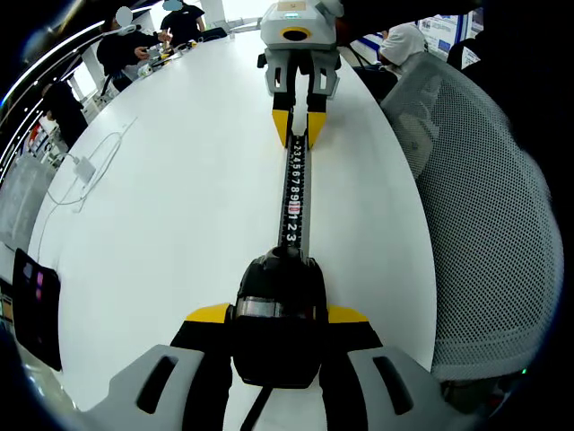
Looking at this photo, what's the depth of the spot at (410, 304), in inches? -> About 5.7 in from the camera.
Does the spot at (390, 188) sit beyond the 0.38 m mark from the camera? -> no
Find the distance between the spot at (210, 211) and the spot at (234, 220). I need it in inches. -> I get 1.3 in.
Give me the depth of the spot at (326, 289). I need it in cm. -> Roughly 15.9 cm.
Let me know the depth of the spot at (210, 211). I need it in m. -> 0.200 m, roughly.
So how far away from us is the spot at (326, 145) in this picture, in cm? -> Somewhere near 23.7 cm.
